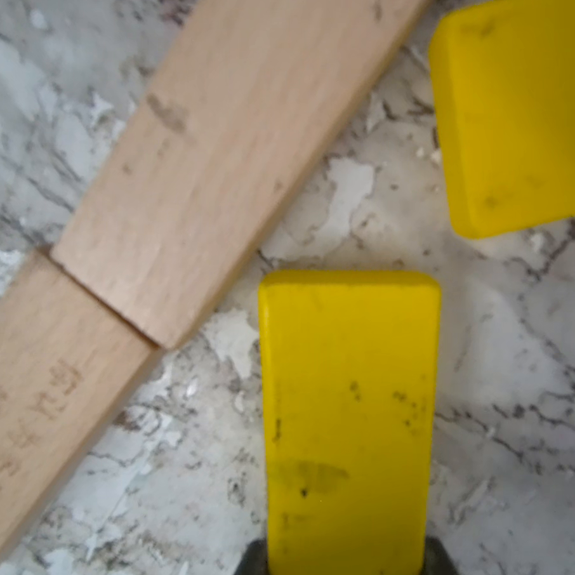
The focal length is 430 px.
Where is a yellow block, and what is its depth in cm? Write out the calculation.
Position in the image: (345, 325)
Edge pixels: (268, 489), (426, 489)
Span in the image = 426 − 268 = 158 px
Physical span ≈ 2.8 cm
Depth = focal length × physical span / span in the image = 430 × 2.8 / 158 = 7.6 cm
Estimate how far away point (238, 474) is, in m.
0.094
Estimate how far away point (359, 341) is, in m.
0.070
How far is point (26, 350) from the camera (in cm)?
7.3
